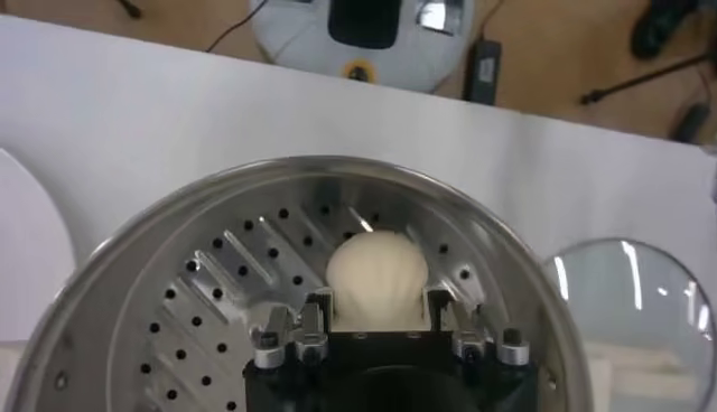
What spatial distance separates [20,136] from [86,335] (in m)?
0.278

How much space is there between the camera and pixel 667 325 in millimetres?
448

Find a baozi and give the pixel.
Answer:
[378, 278]

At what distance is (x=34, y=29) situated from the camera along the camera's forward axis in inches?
14.03

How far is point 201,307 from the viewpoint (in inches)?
9.71

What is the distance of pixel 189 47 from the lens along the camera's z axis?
1.040m

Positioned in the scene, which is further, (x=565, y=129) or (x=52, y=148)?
(x=565, y=129)

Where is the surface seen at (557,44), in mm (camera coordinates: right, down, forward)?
(641, -552, 1197)

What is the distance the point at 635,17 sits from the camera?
4.025 feet

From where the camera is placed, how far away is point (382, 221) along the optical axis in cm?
25.8

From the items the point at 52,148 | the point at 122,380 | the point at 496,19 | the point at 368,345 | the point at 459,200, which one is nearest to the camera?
the point at 368,345

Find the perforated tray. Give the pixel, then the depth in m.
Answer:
(225, 280), 0.248 m

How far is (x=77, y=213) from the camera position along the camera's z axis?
0.366m

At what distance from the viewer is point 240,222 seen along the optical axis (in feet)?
0.810

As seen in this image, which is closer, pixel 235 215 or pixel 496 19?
pixel 235 215

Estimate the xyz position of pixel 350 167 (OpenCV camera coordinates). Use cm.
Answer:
(-0.6, -2.2, 18.3)

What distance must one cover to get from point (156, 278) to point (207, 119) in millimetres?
201

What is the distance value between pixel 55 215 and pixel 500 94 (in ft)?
3.850

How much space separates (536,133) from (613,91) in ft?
3.241
